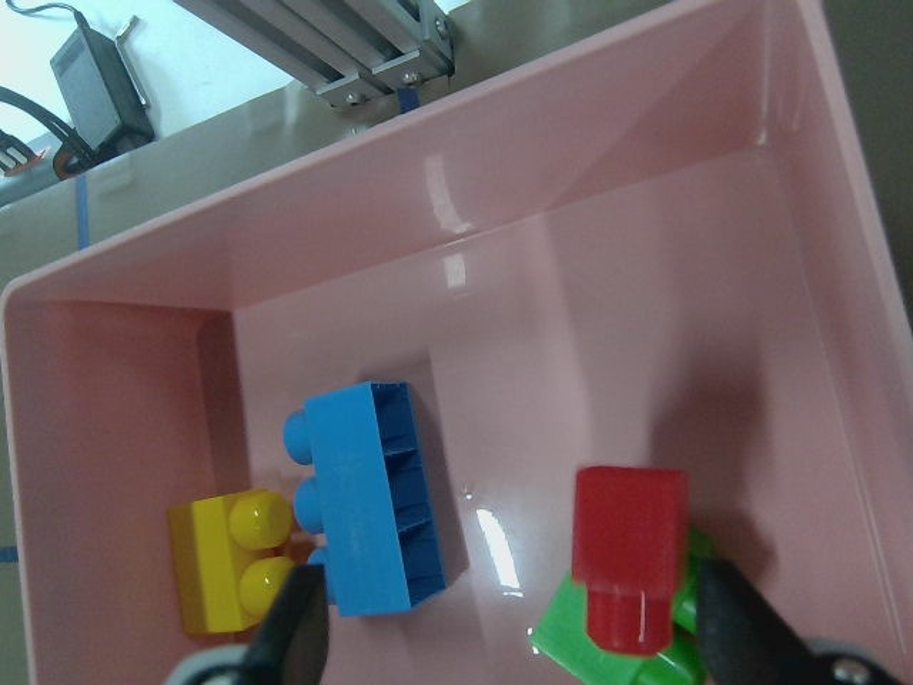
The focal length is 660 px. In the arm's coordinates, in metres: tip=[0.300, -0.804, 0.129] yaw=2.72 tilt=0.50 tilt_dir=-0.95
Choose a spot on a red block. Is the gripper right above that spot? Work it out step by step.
Red block: at (629, 510)
Where the gripper would land: (576, 542)
Offset right in the image ≈ 0.018 m
Offset up in the image ≈ 0.010 m
Image right, in the arm's axes = (cos(yaw), sin(yaw)) = (cos(2.72), sin(2.72)) = (-0.912, 0.409)
Image up, in the arm's axes = (-sin(yaw), cos(yaw)) = (-0.409, -0.912)
Move = offset right × image right + offset up × image up = 0.018 × (-0.912, 0.409) + 0.010 × (-0.409, -0.912) = (-0.021, -0.002) m
New position = tip + move = (0.300, -0.804) + (-0.021, -0.002) = (0.279, -0.806) m
Distance to move = √((-0.021)² + (-0.002)²) = 0.021 m
Lined up (within 0.02 m)? 0.021 ≥ 0.02, so no
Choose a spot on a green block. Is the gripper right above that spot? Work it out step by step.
Green block: at (559, 635)
Where the gripper would land: (576, 542)
Offset right in the image ≈ -0.016 m
Offset up in the image ≈ -0.039 m
Image right, in the arm's axes = (cos(yaw), sin(yaw)) = (cos(2.72), sin(2.72)) = (-0.912, 0.409)
Image up, in the arm's axes = (-sin(yaw), cos(yaw)) = (-0.409, -0.912)
Move = offset right × image right + offset up × image up = -0.016 × (-0.912, 0.409) + (-0.039) × (-0.409, -0.912) = (0.031, 0.029) m
New position = tip + move = (0.300, -0.804) + (0.031, 0.029) = (0.331, -0.775) m
Distance to move = √(0.031² + 0.029²) = 0.042 m
Lined up (within 0.02 m)? 0.042 ≥ 0.02, so no
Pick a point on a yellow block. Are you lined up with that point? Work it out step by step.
Yellow block: at (223, 534)
Where the gripper would land: (576, 542)
Offset right in the image ≈ -0.181 m
Offset up in the image ≈ -0.011 m
Image right, in the arm's axes = (cos(yaw), sin(yaw)) = (cos(2.72), sin(2.72)) = (-0.912, 0.409)
Image up, in the arm's axes = (-sin(yaw), cos(yaw)) = (-0.409, -0.912)
Move = offset right × image right + offset up × image up = -0.181 × (-0.912, 0.409) + (-0.011) × (-0.409, -0.912) = (0.170, -0.064) m
New position = tip + move = (0.300, -0.804) + (0.170, -0.064) = (0.470, -0.868) m
Distance to move = √(0.170² + (-0.064)²) = 0.182 m
Lined up (within 0.02 m)? 0.182 ≥ 0.02, so no
